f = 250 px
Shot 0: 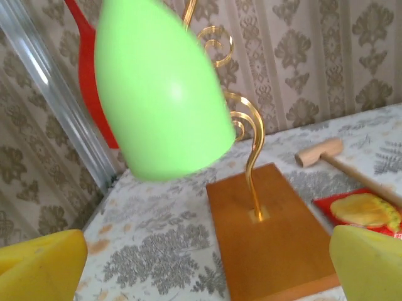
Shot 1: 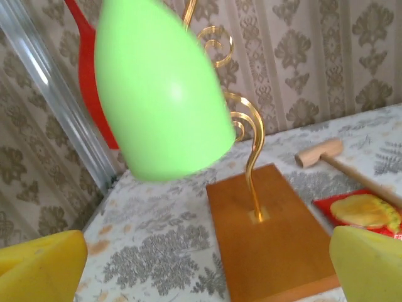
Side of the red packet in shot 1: right.
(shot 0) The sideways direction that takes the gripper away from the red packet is left.
